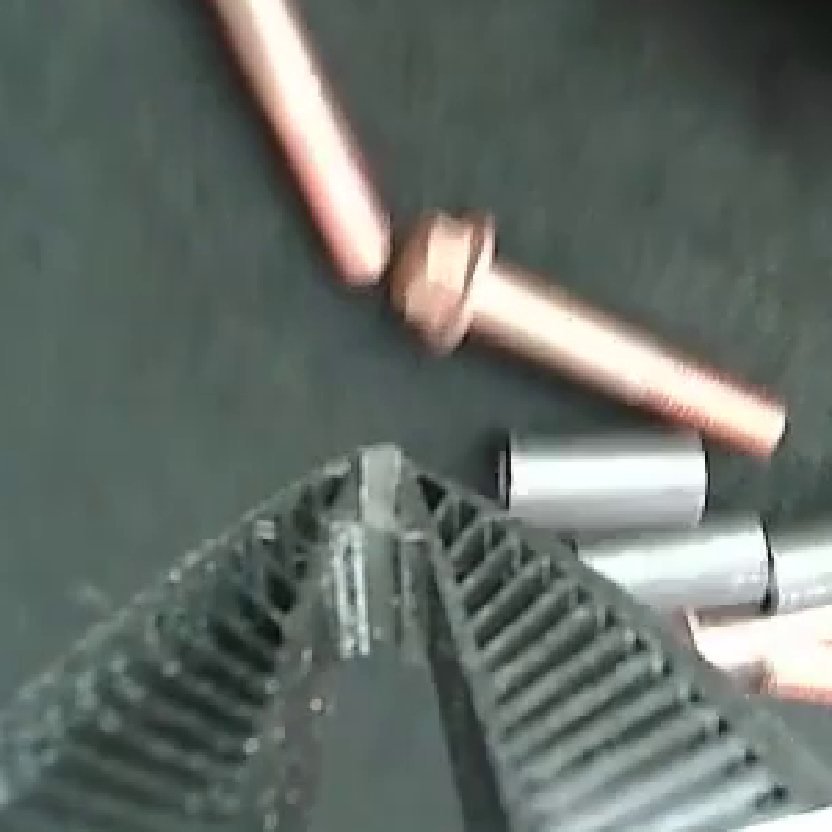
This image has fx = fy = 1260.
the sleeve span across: 1.6 cm
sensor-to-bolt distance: 19.0 cm
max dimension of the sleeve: 3.4 cm
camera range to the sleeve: 19.9 cm
